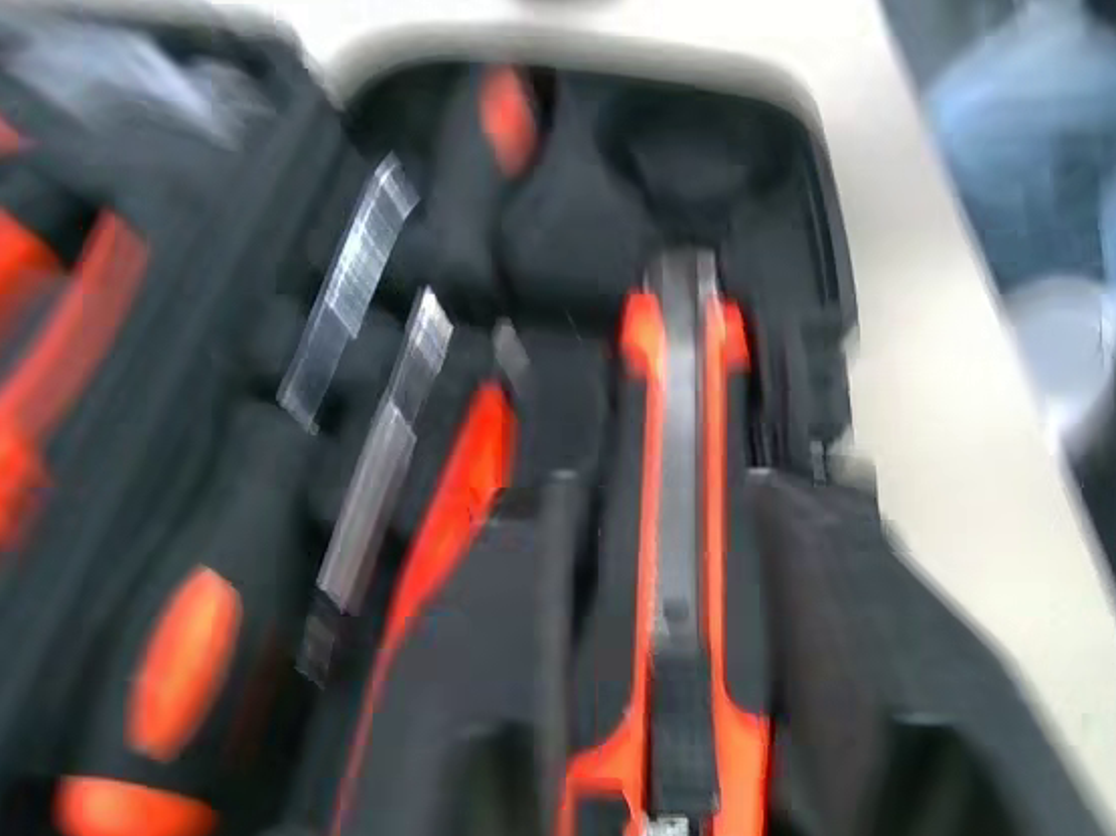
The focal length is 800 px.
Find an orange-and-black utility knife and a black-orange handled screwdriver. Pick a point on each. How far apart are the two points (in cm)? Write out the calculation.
Orange-and-black utility knife: at (671, 736), depth ≈ 13.3 cm
Black-orange handled screwdriver: at (202, 657), depth ≈ 13.1 cm
Gap in the image plane ≈ 7.9 cm
Depth gap = 13.3 - 13.1 = 0.2 cm
Straight-line distance = √(gap in the image plane² + depth gap²) = √(7.9² + 0.2²) = 7.9 cm
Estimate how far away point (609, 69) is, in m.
0.234
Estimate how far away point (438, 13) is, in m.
0.285
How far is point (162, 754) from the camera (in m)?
0.124
